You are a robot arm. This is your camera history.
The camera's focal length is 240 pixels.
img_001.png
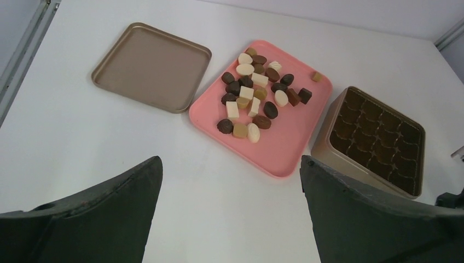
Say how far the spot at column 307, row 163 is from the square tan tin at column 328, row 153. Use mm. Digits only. 305
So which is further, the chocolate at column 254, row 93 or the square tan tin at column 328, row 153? chocolate
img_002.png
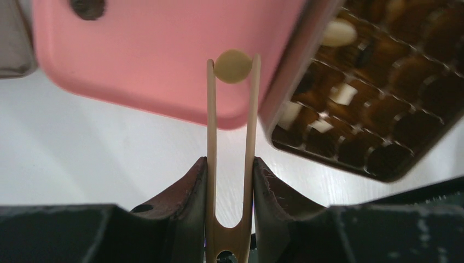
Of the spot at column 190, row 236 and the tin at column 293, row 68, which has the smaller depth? spot at column 190, row 236
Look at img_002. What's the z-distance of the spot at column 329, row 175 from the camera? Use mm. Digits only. 339
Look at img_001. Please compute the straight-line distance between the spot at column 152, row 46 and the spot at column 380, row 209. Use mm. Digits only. 521
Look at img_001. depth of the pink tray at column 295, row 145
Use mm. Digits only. 455
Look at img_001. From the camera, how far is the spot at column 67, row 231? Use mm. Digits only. 64
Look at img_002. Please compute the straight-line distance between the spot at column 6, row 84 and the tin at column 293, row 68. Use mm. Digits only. 287
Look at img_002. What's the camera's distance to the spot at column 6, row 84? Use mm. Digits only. 238
